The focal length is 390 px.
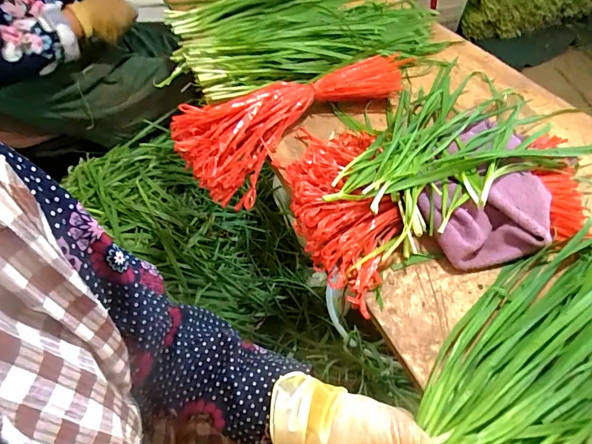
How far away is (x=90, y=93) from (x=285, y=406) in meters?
0.835

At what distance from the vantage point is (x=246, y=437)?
12.13 inches

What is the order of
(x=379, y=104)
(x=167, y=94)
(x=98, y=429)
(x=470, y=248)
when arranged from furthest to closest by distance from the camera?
(x=167, y=94)
(x=379, y=104)
(x=470, y=248)
(x=98, y=429)

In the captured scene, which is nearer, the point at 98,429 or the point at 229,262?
the point at 98,429

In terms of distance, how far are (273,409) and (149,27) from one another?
108.0cm

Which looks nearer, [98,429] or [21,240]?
[21,240]

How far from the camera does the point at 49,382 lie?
198 millimetres

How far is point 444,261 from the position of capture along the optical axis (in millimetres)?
430

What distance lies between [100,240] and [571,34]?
2.827 metres

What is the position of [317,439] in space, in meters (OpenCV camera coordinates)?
(0.016, 0.161, 0.291)

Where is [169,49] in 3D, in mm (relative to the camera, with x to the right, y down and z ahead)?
(-360, -490, 1082)

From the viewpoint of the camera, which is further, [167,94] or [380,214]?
[167,94]

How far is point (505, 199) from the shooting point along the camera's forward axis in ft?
1.414

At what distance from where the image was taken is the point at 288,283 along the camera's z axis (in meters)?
0.940

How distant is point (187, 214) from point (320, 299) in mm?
394

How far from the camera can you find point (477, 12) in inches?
73.15

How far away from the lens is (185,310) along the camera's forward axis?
35.1 cm

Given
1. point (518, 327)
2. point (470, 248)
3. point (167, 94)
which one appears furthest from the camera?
point (167, 94)

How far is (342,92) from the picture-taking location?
22.59 inches

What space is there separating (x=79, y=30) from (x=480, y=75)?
770mm

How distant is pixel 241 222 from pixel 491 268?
0.598 meters

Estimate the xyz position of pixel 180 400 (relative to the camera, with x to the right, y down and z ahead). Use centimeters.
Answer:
(-9.7, 15.0, 32.8)

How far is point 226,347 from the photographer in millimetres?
335
